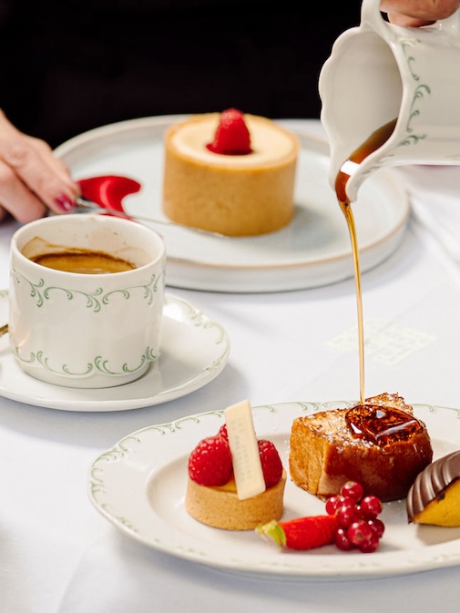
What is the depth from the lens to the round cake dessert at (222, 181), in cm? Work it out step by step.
Opposite edges: (163, 171), (296, 171)
Actual span across the view ≈ 9.3 cm
Apparent span = 296 - 163 = 133 px
Focal length ≈ 1870 px
Depth = focal length · actual span / apparent span = 1870 · 9.3 / 133 = 130.8 cm
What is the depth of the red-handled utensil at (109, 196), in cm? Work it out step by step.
Opposite edges: (78, 180), (138, 192)
Actual span across the view ≈ 4.3 cm
Apparent span = √((138 - 78)² + (192 - 180)²) = 61 px
Depth = focal length · actual span / apparent span = 1870 · 4.3 / 61 = 131.8 cm
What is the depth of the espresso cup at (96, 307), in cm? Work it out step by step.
Opposite edges: (87, 214), (87, 387)
Actual span across the view ≈ 9.7 cm
Apparent span = 387 - 214 = 173 px
Depth = focal length · actual span / apparent span = 1870 · 9.7 / 173 = 104.8 cm
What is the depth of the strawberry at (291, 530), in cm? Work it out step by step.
Opposite edges: (256, 532), (336, 522)
Actual span across the view ≈ 4.0 cm
Apparent span = √((336 - 256)² + (532 - 522)²) = 81 px
Depth = focal length · actual span / apparent span = 1870 · 4.0 / 81 = 92.3 cm
